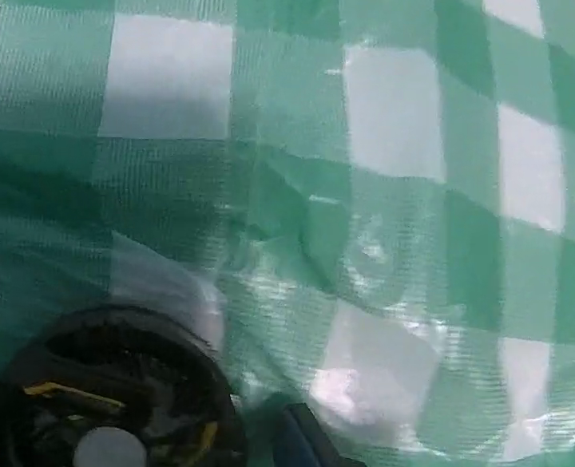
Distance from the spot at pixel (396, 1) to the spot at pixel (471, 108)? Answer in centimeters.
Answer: About 3.7 centimeters apart.
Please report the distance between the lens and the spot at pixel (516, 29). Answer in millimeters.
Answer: Around 151 millimeters.
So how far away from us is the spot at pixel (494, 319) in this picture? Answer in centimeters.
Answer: Roughly 13.3 centimeters.
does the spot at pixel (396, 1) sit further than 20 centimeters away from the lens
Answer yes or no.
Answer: no
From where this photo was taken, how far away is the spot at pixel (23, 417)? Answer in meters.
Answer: Close to 0.086 meters.
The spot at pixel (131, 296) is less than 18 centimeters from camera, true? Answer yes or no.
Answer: yes
